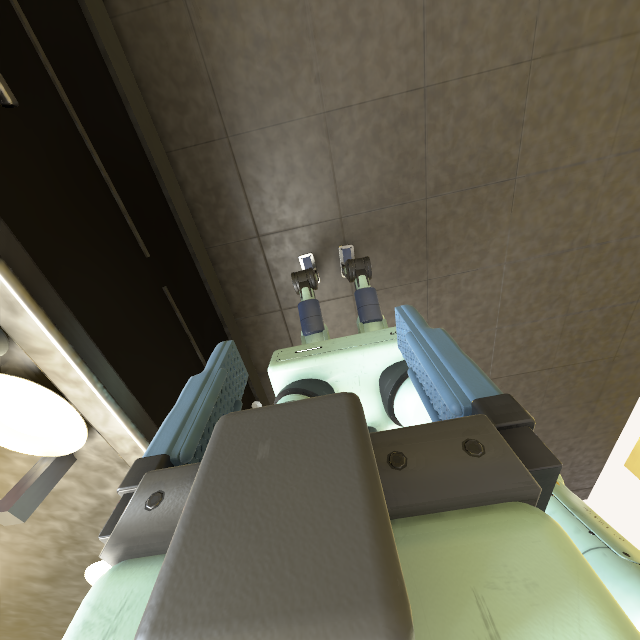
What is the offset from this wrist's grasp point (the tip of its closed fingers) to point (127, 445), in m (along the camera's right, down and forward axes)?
(-0.389, 0.241, 0.372)

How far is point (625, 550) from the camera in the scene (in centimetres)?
20.8

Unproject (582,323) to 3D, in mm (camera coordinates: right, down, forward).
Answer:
(1564, 21, 1555)

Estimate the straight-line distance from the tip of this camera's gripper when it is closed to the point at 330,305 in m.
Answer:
1.282

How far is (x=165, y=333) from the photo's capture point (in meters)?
0.869

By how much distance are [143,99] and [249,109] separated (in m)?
0.399

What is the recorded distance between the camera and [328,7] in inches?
35.46

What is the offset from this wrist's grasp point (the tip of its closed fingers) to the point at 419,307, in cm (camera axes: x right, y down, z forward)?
(55.9, -8.4, 130.5)

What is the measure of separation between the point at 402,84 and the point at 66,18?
1.060 meters

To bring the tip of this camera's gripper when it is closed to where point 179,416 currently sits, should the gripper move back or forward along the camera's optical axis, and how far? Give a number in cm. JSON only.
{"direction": "back", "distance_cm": 5.4}

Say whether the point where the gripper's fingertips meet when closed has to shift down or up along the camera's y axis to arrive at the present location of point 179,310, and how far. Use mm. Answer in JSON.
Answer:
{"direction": "up", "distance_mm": 49}

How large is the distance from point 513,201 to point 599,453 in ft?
7.823

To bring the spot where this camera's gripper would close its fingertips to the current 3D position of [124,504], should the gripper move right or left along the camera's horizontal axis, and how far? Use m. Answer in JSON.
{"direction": "left", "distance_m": 0.056}

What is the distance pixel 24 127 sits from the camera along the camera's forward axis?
55.3cm

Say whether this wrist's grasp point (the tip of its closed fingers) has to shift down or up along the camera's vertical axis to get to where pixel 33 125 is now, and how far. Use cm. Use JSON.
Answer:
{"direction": "up", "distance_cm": 44.1}

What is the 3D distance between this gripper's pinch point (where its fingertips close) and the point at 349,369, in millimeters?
434

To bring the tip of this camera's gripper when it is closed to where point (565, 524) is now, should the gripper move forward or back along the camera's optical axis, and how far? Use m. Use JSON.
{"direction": "forward", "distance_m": 0.082}

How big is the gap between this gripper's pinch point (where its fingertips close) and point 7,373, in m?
0.629

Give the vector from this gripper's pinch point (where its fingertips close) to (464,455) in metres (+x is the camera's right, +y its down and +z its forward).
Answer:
(0.035, 0.017, -0.098)

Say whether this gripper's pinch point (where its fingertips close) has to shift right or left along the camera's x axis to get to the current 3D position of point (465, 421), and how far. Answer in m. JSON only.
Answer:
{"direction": "right", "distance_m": 0.039}
